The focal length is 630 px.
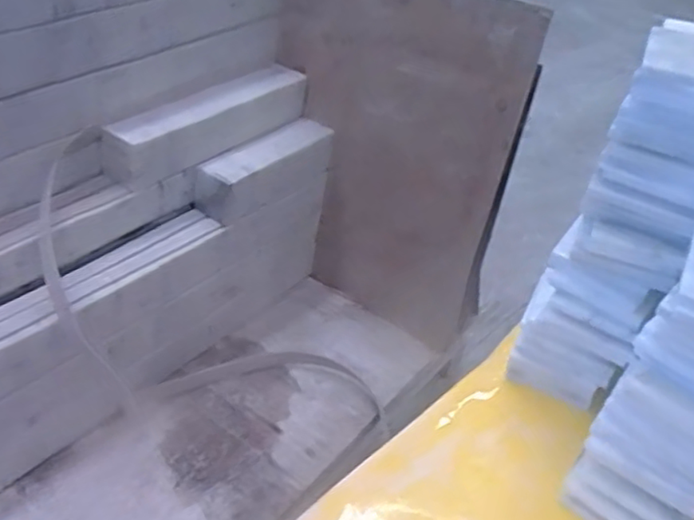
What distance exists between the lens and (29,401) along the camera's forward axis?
3.787ft

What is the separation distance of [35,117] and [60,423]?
589mm

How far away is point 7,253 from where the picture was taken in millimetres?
1100

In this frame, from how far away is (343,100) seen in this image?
1.465 m

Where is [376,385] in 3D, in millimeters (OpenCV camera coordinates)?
(69, 290, 1443)

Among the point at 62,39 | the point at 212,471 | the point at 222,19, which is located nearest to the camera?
the point at 62,39

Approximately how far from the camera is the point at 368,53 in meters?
1.382

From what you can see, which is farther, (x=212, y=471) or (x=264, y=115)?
(x=264, y=115)

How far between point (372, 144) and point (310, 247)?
1.148 ft

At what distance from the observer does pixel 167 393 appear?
4.490 feet

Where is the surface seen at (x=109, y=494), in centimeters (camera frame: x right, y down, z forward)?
(-45.1, 44.7, 119.1)

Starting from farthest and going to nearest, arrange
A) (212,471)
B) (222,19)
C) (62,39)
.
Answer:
(222,19) → (212,471) → (62,39)

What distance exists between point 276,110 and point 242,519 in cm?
88.3

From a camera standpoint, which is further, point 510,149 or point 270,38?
point 270,38

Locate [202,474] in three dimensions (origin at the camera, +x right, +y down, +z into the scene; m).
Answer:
(-0.286, 0.425, 1.239)

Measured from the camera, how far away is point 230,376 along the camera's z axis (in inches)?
56.22

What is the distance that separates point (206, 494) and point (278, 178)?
67.3cm

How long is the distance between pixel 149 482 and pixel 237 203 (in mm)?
590

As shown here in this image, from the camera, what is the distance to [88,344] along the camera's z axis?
1187 millimetres

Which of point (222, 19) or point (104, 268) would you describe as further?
point (222, 19)

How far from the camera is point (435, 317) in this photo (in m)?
1.501

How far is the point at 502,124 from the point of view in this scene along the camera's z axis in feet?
4.113

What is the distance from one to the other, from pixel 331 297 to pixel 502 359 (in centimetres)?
90.2
